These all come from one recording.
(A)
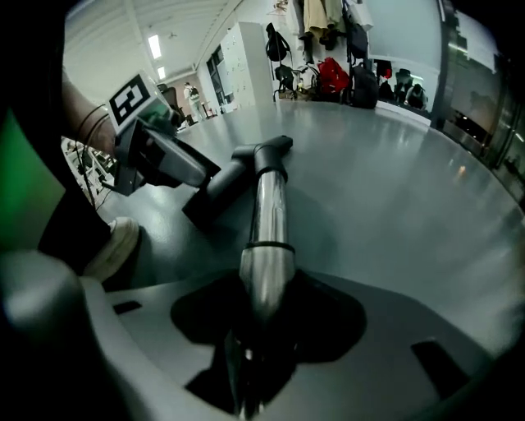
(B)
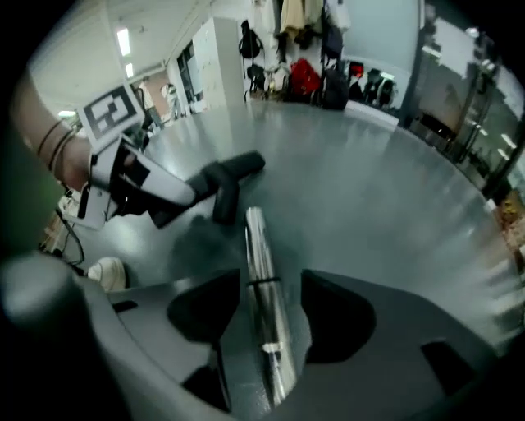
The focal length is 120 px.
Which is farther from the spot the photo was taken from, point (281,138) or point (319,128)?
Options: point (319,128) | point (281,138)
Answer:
point (319,128)
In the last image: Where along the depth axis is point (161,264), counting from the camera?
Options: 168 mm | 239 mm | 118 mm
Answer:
168 mm
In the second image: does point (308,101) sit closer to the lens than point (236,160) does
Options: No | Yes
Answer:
No
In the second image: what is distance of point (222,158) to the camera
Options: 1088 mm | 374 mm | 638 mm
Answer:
374 mm
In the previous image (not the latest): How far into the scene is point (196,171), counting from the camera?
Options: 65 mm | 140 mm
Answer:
140 mm
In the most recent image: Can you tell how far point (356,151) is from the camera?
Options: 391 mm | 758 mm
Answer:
391 mm
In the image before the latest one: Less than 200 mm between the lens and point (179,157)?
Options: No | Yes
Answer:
Yes
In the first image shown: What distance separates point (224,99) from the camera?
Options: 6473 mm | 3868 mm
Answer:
3868 mm
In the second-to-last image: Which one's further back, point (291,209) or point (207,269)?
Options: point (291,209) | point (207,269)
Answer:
point (291,209)
